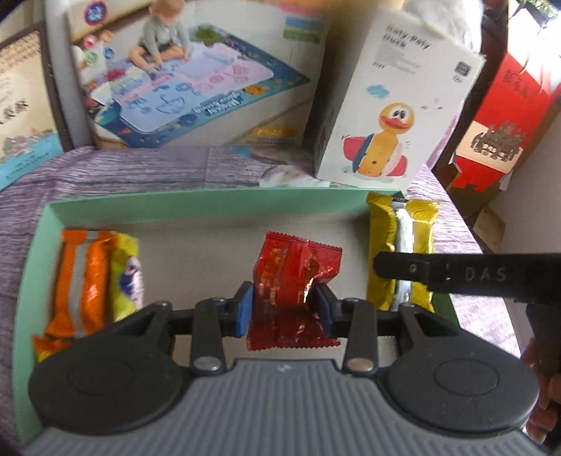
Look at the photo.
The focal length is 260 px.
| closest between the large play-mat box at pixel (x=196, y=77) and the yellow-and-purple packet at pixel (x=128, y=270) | the yellow-and-purple packet |
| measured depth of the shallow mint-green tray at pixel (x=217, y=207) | 9.5 in |
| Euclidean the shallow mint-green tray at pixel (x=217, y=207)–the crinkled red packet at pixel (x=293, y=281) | 5.1 in |
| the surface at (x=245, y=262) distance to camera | 9.6 in |
